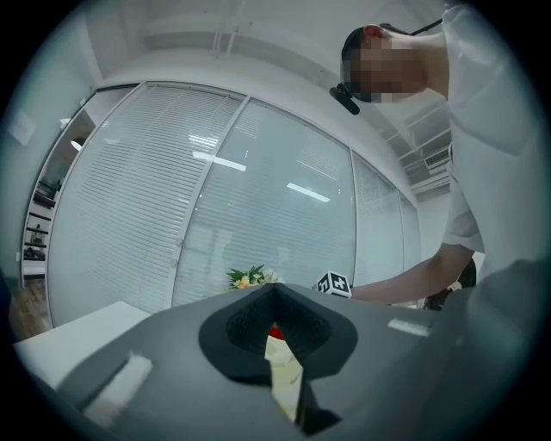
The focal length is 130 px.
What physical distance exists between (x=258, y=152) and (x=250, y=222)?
458 mm

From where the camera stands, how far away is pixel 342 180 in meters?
0.996

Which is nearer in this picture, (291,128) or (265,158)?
(265,158)

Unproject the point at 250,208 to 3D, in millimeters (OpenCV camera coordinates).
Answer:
(-136, -59, 675)

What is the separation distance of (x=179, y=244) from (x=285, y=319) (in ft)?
1.990

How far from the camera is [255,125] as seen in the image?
2.643 feet

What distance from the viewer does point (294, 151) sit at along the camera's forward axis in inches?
34.45

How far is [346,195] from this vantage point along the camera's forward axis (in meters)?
0.974

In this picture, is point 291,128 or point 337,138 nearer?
point 291,128

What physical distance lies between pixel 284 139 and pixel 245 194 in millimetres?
535

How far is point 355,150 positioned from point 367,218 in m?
0.777

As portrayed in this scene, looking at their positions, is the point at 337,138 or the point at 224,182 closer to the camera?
the point at 224,182

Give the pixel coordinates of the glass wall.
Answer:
(171, 189)

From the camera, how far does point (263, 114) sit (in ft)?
2.817

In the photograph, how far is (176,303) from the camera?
1.471 ft

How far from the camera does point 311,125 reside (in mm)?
1018

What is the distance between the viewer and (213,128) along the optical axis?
684mm

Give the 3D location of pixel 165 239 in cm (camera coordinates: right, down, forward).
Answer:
(-50.3, 8.7, 48.7)
